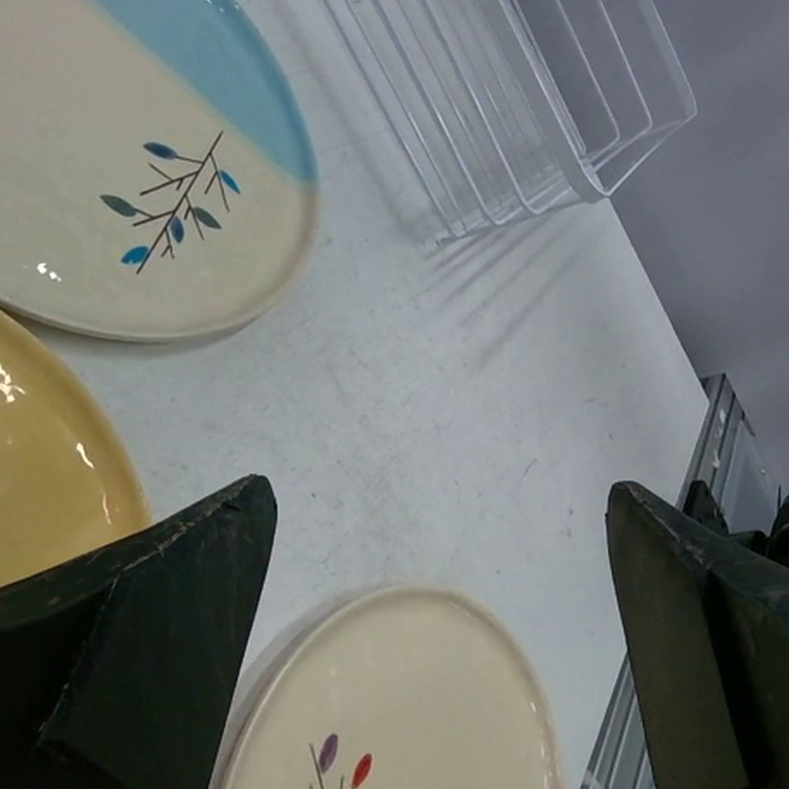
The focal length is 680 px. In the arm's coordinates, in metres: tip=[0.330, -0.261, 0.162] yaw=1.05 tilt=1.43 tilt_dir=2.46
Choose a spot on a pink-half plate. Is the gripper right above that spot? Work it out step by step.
Pink-half plate: pixel (388, 722)
Going straight down, the gripper lands at: (140, 586)
Error right in the image: about 0.122 m
Error up in the image: about -0.038 m
Image right, in the arm's axes = (cos(yaw), sin(yaw)) = (cos(1.05), sin(1.05)) = (0.498, 0.867)
Image up, in the arm's axes = (-sin(yaw), cos(yaw)) = (-0.867, 0.498)
Move = error right * image right + error up * image up = 0.122 * (0.498, 0.867) + (-0.038) * (-0.867, 0.498) = (0.094, 0.087) m
Target = tip + move = (0.330, -0.261) + (0.094, 0.087) = (0.424, -0.174) m
Length of the move = sqrt(0.094^2 + 0.087^2) = 0.128 m
Lined up (within 0.02 m)? 0.128 >= 0.02, so no
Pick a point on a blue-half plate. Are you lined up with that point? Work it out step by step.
Blue-half plate: pixel (112, 154)
Going straight down, the gripper lands at: (140, 586)
Error right in the image: about -0.051 m
Error up in the image: about 0.162 m
Image right, in the arm's axes = (cos(yaw), sin(yaw)) = (cos(1.05), sin(1.05)) = (0.498, 0.867)
Image up, in the arm's axes = (-sin(yaw), cos(yaw)) = (-0.867, 0.498)
Move = error right * image right + error up * image up = -0.051 * (0.498, 0.867) + 0.162 * (-0.867, 0.498) = (-0.166, 0.036) m
Target = tip + move = (0.330, -0.261) + (-0.166, 0.036) = (0.164, -0.225) m
Length of the move = sqrt((-0.166)^2 + 0.036^2) = 0.170 m
Lined up (within 0.02 m)? 0.170 >= 0.02, so no
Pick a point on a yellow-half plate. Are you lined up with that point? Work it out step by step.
Yellow-half plate: pixel (9, 464)
Going straight down, the gripper lands at: (140, 586)
Error right in the image: about -0.050 m
Error up in the image: about 0.029 m
Image right, in the arm's axes = (cos(yaw), sin(yaw)) = (cos(1.05), sin(1.05)) = (0.498, 0.867)
Image up, in the arm's axes = (-sin(yaw), cos(yaw)) = (-0.867, 0.498)
Move = error right * image right + error up * image up = -0.050 * (0.498, 0.867) + 0.029 * (-0.867, 0.498) = (-0.050, -0.029) m
Target = tip + move = (0.330, -0.261) + (-0.050, -0.029) = (0.280, -0.290) m
Length of the move = sqrt((-0.050)^2 + (-0.029)^2) = 0.058 m
Lined up (within 0.02 m)? 0.058 >= 0.02, so no
